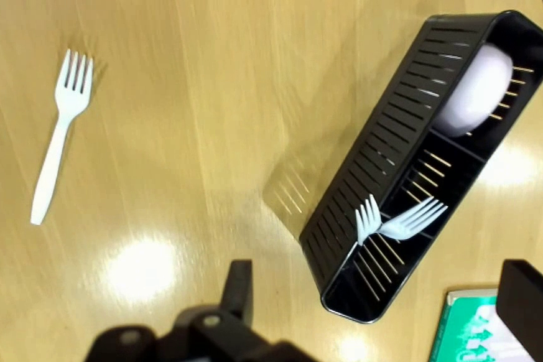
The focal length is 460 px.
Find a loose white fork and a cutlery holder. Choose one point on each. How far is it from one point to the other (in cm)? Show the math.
Loose white fork: at (62, 117), depth ≈ 37.2 cm
Cutlery holder: at (394, 134), depth ≈ 37.8 cm
Gap in the image plane ≈ 27.2 cm
Depth gap = 37.8 - 37.2 = 0.6 cm
Total distance = sqrt(gap in the image plane^2 + depth gap^2) = sqrt(27.2^2 + 0.6^2) = 27.2 cm
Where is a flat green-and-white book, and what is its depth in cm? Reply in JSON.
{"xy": [465, 342], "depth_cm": 58.6}
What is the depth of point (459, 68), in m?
0.330
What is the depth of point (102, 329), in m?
0.464
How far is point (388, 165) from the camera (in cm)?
36.6
